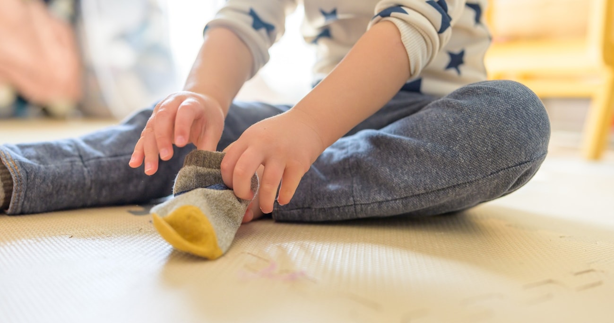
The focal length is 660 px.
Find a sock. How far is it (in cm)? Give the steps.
Pixel: (201, 208)
Edges: (193, 253), (211, 151)
Span in pixels = √((211 - 193)² + (253 - 151)²) = 104 px
Actual span ≈ 10.0 cm
Distance from the camera = focal length · actual span / span in pixels = 660 · 10.0 / 104 = 63.5 cm
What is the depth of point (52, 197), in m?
0.828
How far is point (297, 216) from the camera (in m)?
0.821
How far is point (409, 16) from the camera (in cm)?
82.0
